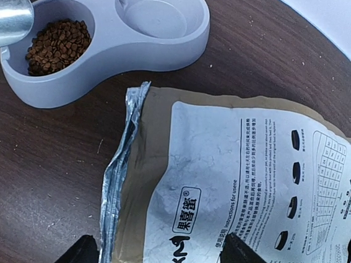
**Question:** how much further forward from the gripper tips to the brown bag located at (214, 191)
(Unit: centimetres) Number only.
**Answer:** 5.4

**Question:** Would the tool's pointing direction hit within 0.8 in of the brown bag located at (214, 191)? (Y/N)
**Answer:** N.

